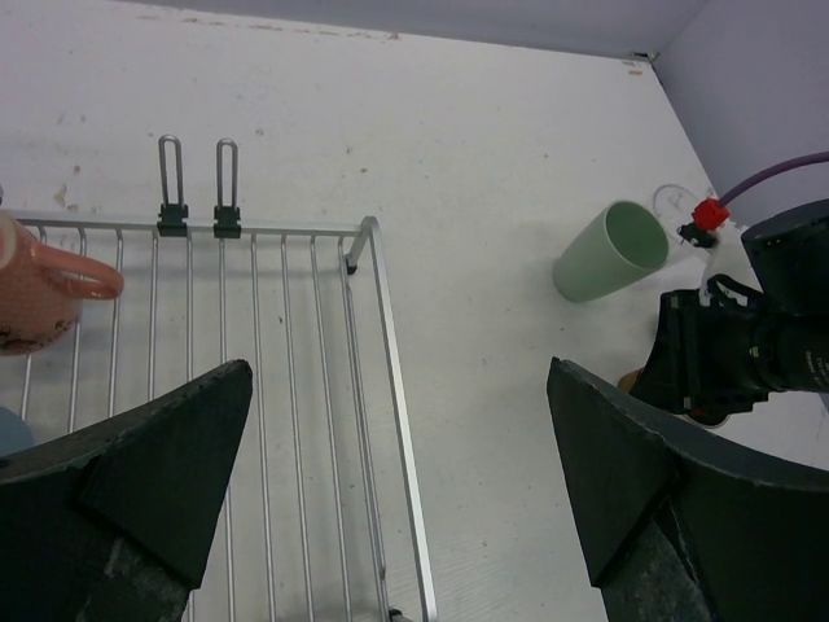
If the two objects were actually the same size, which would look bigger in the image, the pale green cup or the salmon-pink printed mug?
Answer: the salmon-pink printed mug
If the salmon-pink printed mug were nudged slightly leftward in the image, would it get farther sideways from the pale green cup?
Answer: yes
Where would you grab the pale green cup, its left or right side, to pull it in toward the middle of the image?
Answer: left
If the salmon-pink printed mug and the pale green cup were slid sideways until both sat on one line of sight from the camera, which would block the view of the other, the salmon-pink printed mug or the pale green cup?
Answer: the salmon-pink printed mug
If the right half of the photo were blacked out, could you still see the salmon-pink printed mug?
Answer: yes
